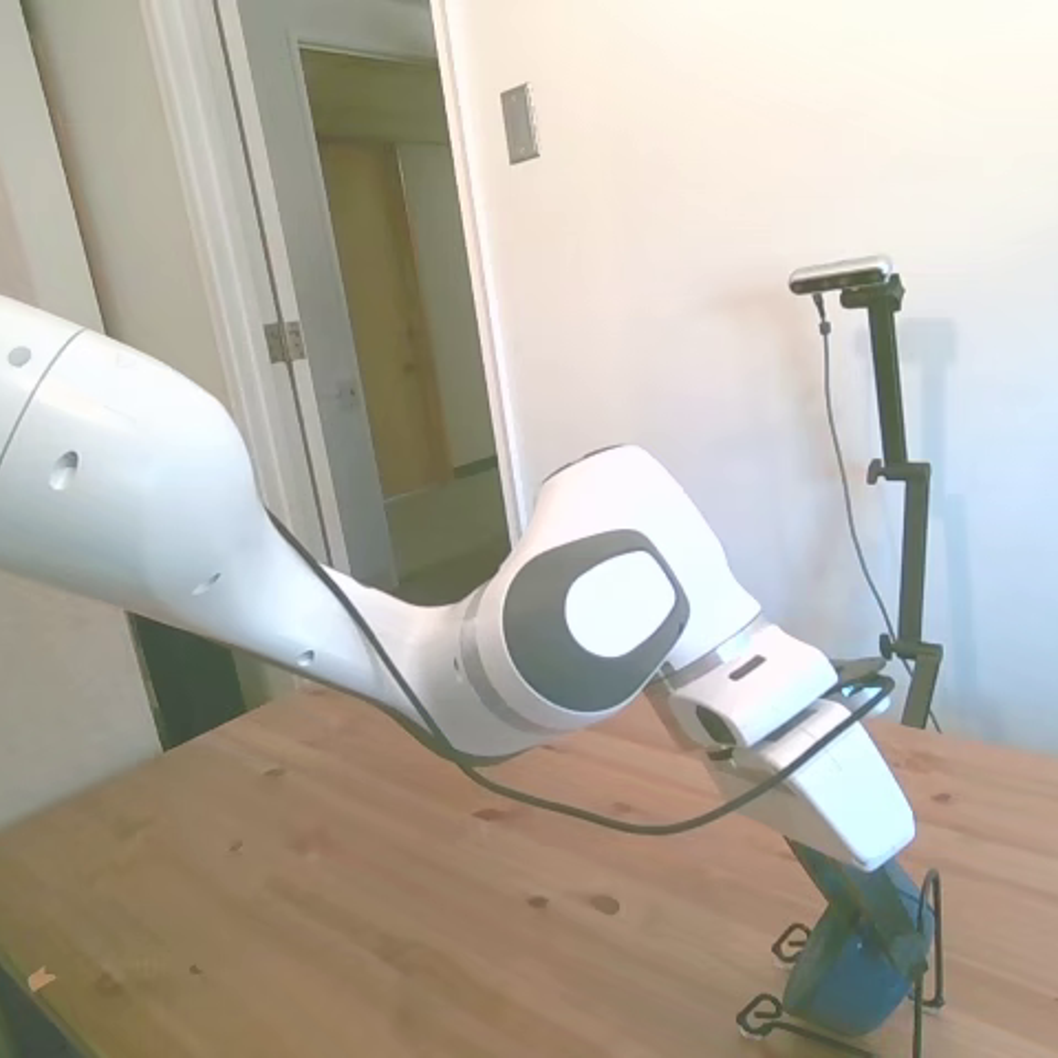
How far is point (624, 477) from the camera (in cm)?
48.2
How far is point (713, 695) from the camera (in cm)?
45.5
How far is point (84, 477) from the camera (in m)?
0.329
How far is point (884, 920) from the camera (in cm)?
47.0
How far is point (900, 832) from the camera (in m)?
0.410
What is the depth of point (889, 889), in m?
0.471
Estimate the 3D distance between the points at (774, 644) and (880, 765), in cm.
8.4
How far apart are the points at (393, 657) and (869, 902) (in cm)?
29.5
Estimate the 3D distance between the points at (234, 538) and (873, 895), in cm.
38.2
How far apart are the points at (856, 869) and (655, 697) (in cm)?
14.0
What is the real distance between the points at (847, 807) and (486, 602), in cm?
20.0
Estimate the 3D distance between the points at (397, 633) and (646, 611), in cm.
15.6
